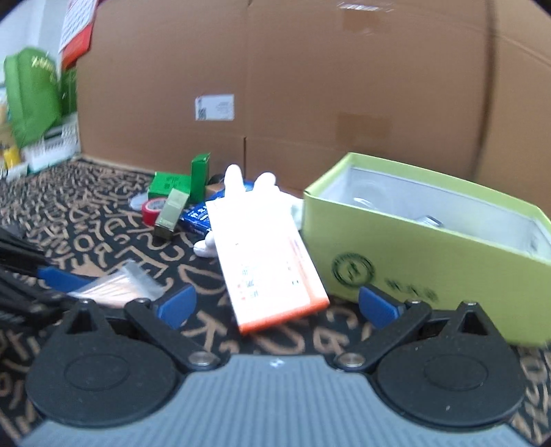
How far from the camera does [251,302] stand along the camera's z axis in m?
0.17

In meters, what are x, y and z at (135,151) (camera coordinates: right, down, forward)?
(-0.316, -0.161, 0.499)

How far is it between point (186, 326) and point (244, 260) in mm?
68

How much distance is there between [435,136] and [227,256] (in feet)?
0.94

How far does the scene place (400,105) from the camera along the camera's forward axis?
10.62 inches

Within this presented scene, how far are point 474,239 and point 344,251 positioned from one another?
100 millimetres

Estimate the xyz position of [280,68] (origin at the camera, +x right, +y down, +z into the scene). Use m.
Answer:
(0.006, -0.215, 0.310)

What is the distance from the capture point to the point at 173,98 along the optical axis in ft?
1.32

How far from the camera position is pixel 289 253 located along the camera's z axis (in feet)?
0.64

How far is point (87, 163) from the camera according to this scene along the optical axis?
53.4 centimetres

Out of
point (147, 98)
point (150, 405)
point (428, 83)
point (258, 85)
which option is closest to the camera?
point (150, 405)

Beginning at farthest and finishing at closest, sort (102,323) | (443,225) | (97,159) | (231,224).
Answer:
(97,159), (443,225), (231,224), (102,323)

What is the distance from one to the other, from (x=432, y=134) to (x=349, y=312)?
24.3 cm

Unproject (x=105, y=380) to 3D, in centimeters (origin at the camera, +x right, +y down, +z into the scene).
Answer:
(-3.8, 3.5, 3.9)

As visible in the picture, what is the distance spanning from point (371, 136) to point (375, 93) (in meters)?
0.06

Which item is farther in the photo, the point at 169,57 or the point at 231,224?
the point at 169,57

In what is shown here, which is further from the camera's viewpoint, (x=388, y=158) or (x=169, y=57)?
(x=169, y=57)

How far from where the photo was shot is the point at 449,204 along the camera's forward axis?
26.6 cm

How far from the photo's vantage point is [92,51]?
0.44m

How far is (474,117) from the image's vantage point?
231mm

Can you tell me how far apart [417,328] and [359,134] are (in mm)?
290

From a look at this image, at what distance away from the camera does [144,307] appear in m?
0.08

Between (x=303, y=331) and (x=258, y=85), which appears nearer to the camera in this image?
(x=303, y=331)
